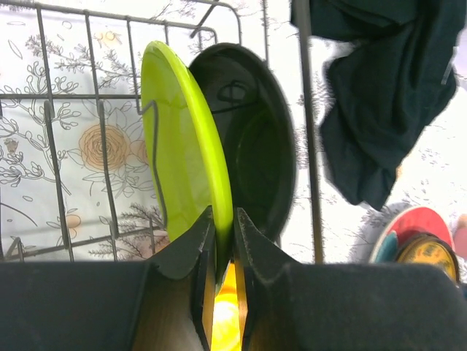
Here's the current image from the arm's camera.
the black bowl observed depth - 17.4 centimeters
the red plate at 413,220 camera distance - 41.2 centimeters
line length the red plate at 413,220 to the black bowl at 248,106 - 36.6 centimeters
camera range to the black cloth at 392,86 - 32.2 centimeters
